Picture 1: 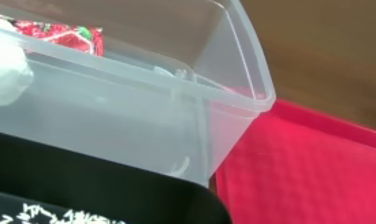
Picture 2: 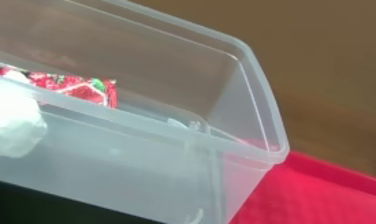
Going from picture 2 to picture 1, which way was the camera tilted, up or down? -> down
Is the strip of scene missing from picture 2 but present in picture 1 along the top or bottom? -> bottom
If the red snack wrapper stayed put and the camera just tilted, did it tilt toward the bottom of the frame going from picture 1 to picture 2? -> no
